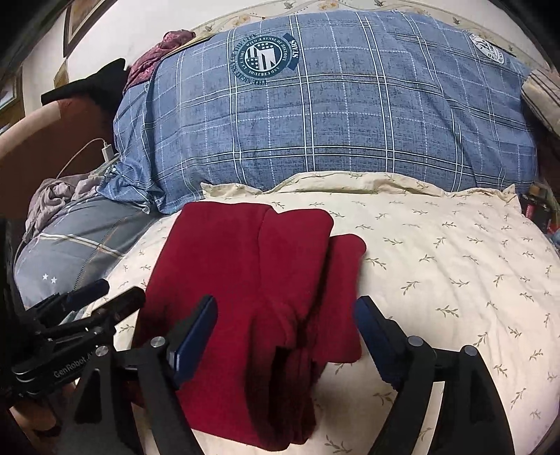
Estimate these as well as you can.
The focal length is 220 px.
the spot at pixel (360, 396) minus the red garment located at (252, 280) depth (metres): -0.063
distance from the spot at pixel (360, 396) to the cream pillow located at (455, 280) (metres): 0.163
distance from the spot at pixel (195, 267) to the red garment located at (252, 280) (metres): 0.065
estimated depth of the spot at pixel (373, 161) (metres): 0.371
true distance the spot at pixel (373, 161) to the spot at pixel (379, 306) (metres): 0.290
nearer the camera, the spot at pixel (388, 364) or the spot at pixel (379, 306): spot at pixel (388, 364)
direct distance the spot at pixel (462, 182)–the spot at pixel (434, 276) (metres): 0.287
